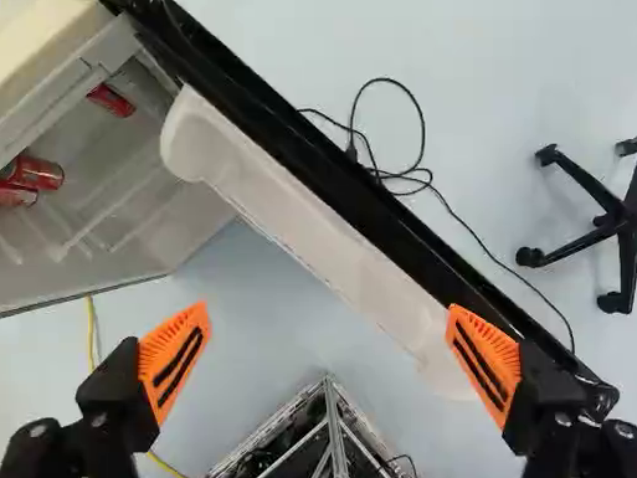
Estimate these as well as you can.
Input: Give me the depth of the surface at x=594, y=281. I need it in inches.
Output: Approximately 42.2 in.
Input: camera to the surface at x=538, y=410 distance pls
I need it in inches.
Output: The surface at x=538, y=410 sits about 4.2 in away.
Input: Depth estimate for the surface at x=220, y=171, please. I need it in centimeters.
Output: 35.9 cm from the camera.
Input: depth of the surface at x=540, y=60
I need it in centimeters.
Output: About 107.1 cm from the camera.
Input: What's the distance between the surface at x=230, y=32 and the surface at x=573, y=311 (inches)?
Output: 62.5 in or so.
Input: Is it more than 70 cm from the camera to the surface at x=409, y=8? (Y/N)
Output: Y.
